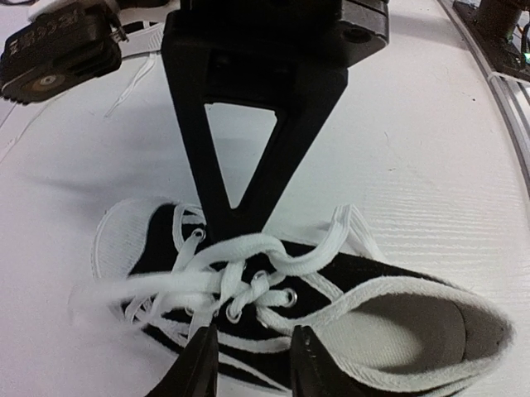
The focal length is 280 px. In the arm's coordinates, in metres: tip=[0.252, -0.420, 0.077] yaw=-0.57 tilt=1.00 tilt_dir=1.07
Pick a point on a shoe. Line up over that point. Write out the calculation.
Shoe: pixel (406, 332)
Spot straight below the gripper: (261, 337)
Gap right in the picture ≈ 0.072 m
Gap up in the picture ≈ -0.003 m
Picture right, in the arm's axes = (cos(yaw), sin(yaw)) = (cos(-0.57), sin(-0.57)) = (0.842, -0.540)
Picture up, in the arm's axes = (-sin(yaw), cos(yaw)) = (0.540, 0.842)
Move = gap right · picture right + gap up · picture up = 0.072 · (0.842, -0.540) + (-0.003) · (0.540, 0.842) = (0.059, -0.041) m
Target = tip + move = (0.252, -0.420) + (0.059, -0.041) = (0.311, -0.461) m
Length of the move = √(0.059² + (-0.041)²) = 0.072 m
Lined up before moving (within 0.02 m)? 0.072 ≥ 0.02, so no
